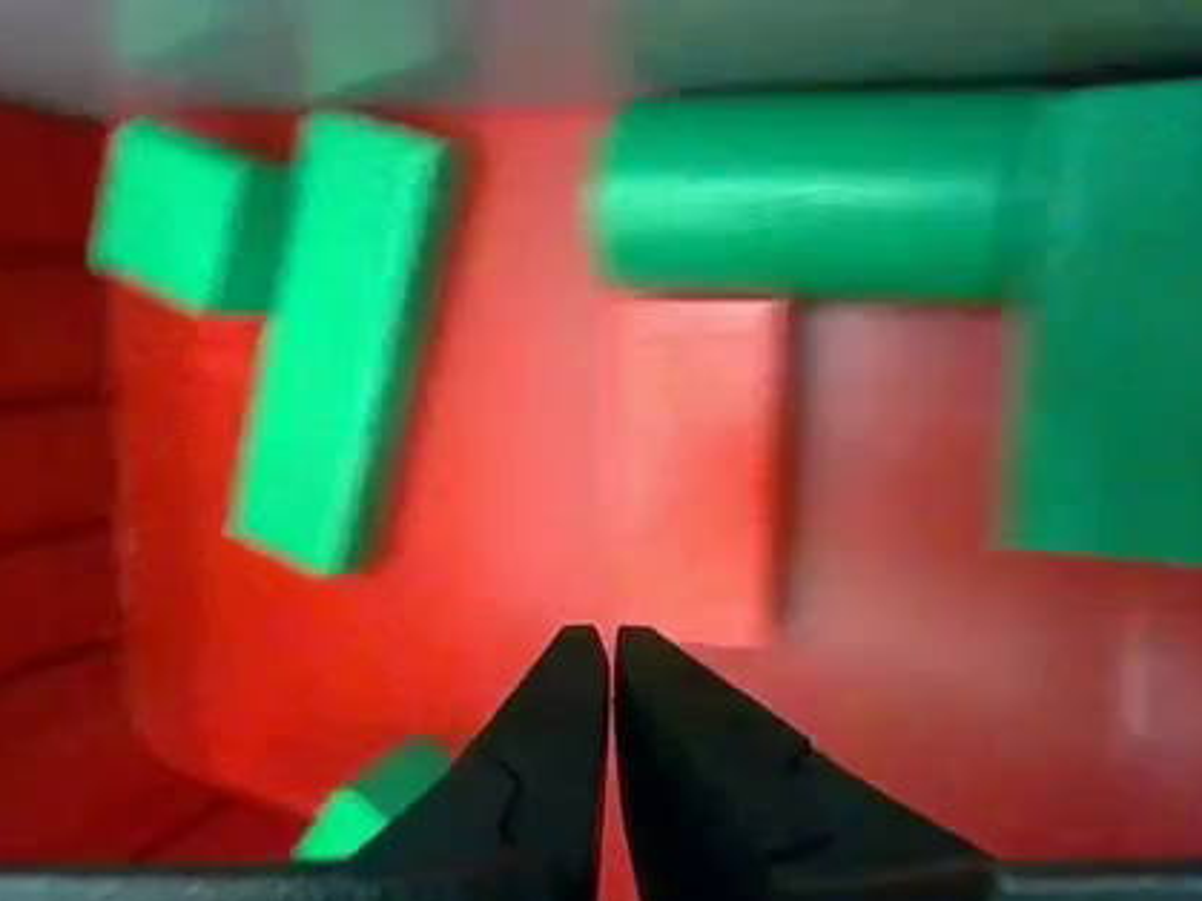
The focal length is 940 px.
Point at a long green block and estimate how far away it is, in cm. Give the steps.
Pixel: (1183, 167)
Edge pixels: (1144, 558), (1188, 81)
Size in the image = √((1188 - 1144)² + (558 - 81)²) = 479 px
Physical size ≈ 6.2 cm
Distance = focal length × physical size / size in the image = 940 × 6.2 / 479 = 12.2 cm
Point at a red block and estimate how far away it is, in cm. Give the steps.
Pixel: (704, 348)
Edge pixels: (616, 466), (785, 473)
Size in the image = √((785 - 616)² + (473 - 466)²) = 169 px
Physical size ≈ 3.2 cm
Distance = focal length × physical size / size in the image = 940 × 3.2 / 169 = 17.8 cm
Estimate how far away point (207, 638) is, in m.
0.244
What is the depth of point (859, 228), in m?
0.143
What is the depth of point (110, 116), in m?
0.219
